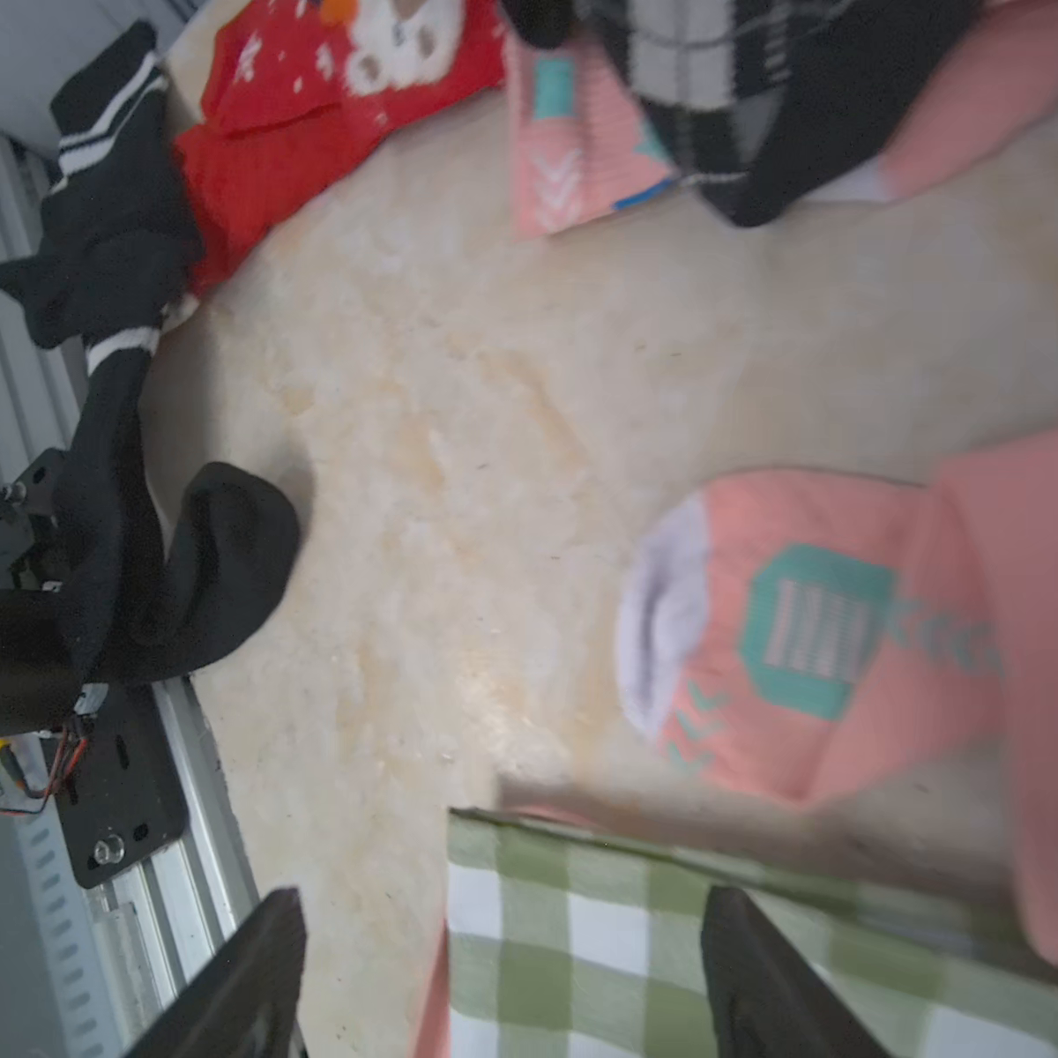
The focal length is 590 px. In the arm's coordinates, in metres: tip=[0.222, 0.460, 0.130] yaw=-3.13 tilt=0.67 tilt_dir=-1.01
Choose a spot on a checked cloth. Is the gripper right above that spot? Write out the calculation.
Checked cloth: at (574, 909)
Where the gripper would land: (641, 756)
Gap right in the image ≈ -0.020 m
Gap up in the image ≈ -0.044 m
Image right, in the arm's axes = (cos(yaw), sin(yaw)) = (cos(-3.13), sin(-3.13)) = (-1.000, -0.012)
Image up, in the arm's axes = (-sin(yaw), cos(yaw)) = (0.012, -1.000)
Move = gap right * image right + gap up * image up = -0.020 * (-1.000, -0.012) + (-0.044) * (0.012, -1.000) = (0.019, 0.044) m
New position = tip + move = (0.222, 0.460) + (0.019, 0.044) = (0.241, 0.504) m
Distance to move = sqrt(0.019^2 + 0.044^2) = 0.048 m
Lined up (within 0.02 m)? 0.048 >= 0.02, so no
